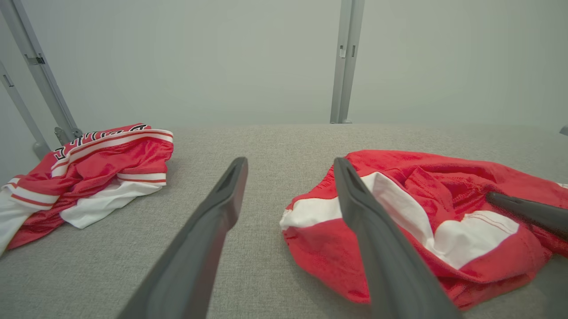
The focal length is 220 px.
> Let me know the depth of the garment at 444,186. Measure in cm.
~23 cm.
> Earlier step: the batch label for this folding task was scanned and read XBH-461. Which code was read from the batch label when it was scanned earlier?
The batch label read XBH-461.
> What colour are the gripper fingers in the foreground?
The gripper fingers are dark grey.
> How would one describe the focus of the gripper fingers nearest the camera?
Slightly blurred
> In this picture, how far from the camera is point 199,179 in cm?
~31 cm.
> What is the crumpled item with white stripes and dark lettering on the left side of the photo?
A piece of clothing or fabric
